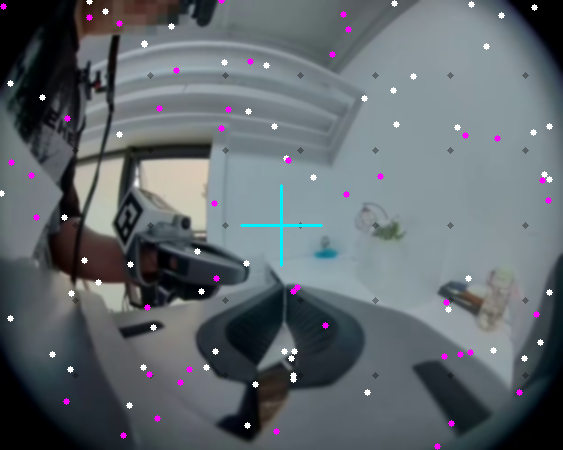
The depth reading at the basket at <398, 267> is 21 in.
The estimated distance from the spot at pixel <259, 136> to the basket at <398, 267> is 51 in.
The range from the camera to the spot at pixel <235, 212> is 37 in.
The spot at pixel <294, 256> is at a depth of 43 in.
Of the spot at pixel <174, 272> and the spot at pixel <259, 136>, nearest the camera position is the spot at pixel <174, 272>.
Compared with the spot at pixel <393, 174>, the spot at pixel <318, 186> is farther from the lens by 21 in.
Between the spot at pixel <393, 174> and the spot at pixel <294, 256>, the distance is 35 in.
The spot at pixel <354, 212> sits 37 in from the camera.
